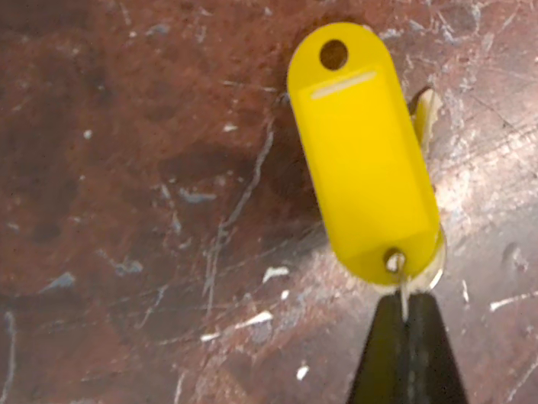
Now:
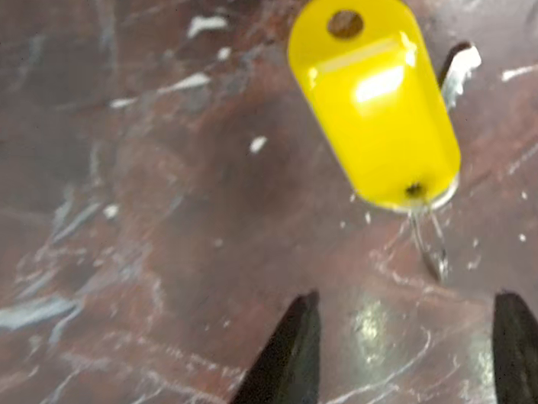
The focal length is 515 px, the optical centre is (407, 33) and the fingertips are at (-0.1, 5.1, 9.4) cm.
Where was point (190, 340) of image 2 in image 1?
out of view
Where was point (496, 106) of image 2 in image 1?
[488, 334]
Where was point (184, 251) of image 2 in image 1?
out of view
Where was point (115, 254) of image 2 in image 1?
out of view
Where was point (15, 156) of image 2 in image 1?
[123, 386]
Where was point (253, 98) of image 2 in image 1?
[302, 331]
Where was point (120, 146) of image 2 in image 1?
[200, 375]
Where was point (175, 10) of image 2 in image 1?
[256, 263]
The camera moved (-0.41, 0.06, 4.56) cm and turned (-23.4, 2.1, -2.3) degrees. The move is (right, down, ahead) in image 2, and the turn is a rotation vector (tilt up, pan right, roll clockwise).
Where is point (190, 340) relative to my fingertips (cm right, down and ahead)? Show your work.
Match in image 1: out of view, so can't triangulate
Depth: about 12.5 cm
Right of the camera: about -5.3 cm
Down from the camera: about 7.0 cm
Offset = (right, down, depth) - fingertips = (-5.3, 7.0, 12.5) - (-0.1, 5.1, 9.4) = (-5.2, 1.9, 3.1) cm
Between the fingers? no
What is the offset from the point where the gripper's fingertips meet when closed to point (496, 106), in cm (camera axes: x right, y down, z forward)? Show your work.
Match in image 1: (488, 334)
Lens distortion: small
Without the rotation = (488, 334) rotated by (23.4, -2.1, 2.3) degrees = (453, 97)
Disparity in x = 453 - 496 = -43 px
Pixels from centre = 453 - 407 = 46 px
Depth = (focal length * move right - pixels from centre * move ahead) / disparity = (515 * (-0.41) - 46 * 4.56) / (-43) = (-211.15 - 209.76) / (-43) = -420.91 / (-43) = 9.8 cm
Right of the camera = (x - centre x) * depth / focal length = (496 - 407) * 9.8 / 515 = 1.7 cm
Down from the camera = (y - centre y) * depth / focal length = (106 - 33) * 9.8 / 515 = 1.4 cm
Offset = (right, down, depth) - fingertips = (1.7, 1.4, 9.8) - (-0.1, 5.1, 9.4) = (1.8, -3.7, 0.4) cm
Between the fingers? no
